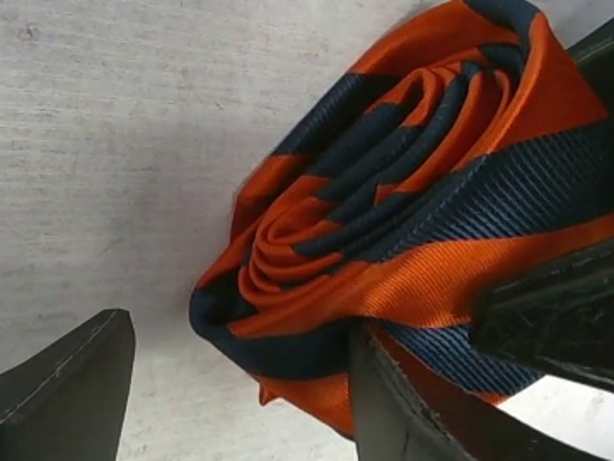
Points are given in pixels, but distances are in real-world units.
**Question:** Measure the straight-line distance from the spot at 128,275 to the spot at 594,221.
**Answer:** 10.1 cm

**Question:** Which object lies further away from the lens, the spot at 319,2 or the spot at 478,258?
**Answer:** the spot at 319,2

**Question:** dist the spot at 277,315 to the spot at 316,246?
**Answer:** 1.6 cm

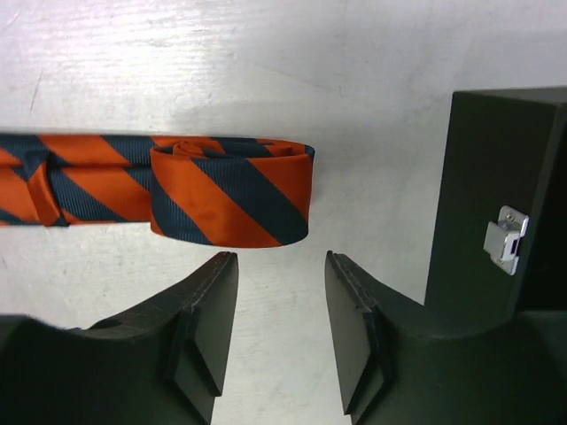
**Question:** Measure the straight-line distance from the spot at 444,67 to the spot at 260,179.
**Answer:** 12.9 cm

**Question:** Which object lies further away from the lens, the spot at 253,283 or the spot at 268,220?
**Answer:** the spot at 253,283

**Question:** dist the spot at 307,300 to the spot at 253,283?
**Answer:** 4.2 cm

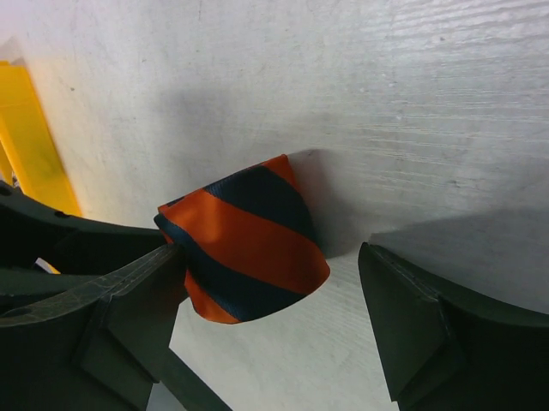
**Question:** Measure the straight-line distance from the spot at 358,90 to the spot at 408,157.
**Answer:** 3.2 cm

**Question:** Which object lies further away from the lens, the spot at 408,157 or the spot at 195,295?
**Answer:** the spot at 195,295

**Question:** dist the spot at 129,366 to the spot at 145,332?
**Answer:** 1.2 cm

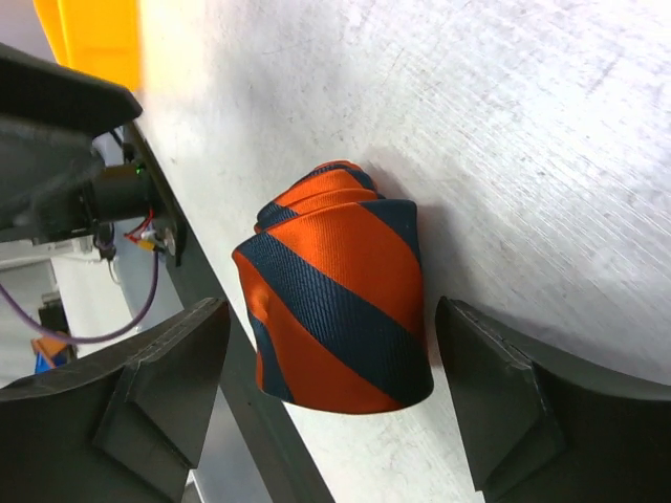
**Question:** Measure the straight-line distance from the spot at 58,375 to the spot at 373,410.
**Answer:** 8.3 cm

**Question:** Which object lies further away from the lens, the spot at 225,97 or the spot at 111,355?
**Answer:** the spot at 225,97

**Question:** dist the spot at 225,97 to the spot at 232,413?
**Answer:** 31.6 cm

